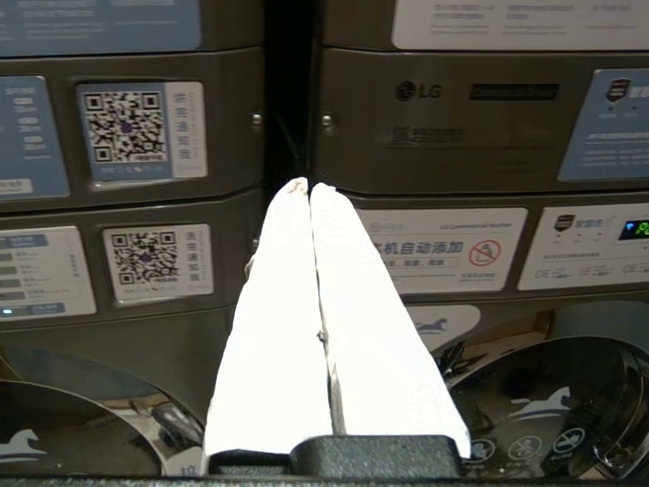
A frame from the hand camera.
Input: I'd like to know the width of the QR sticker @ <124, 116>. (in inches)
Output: Best guess: 2.5 in.
